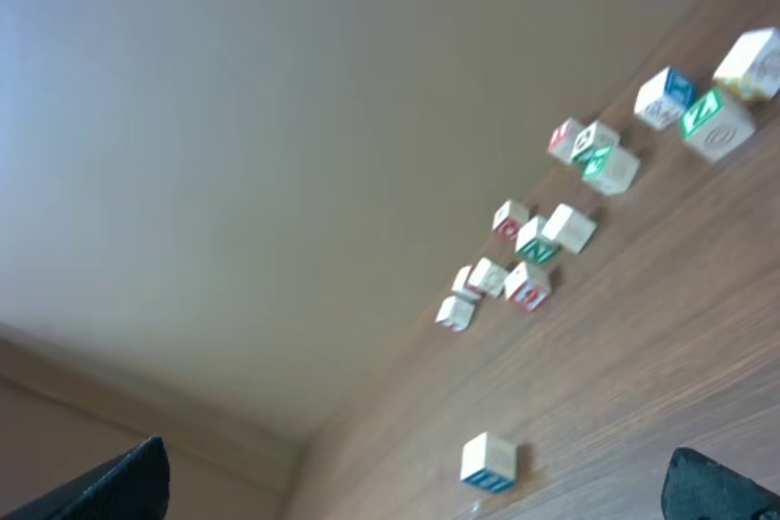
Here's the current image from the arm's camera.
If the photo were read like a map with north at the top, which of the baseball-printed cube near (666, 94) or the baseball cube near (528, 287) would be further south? The baseball cube.
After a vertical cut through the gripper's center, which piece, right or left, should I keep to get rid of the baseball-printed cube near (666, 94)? Left.
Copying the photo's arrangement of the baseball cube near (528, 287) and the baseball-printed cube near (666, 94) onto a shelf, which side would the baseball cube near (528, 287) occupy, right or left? Left.
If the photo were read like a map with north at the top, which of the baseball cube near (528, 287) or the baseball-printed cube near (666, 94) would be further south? The baseball cube.
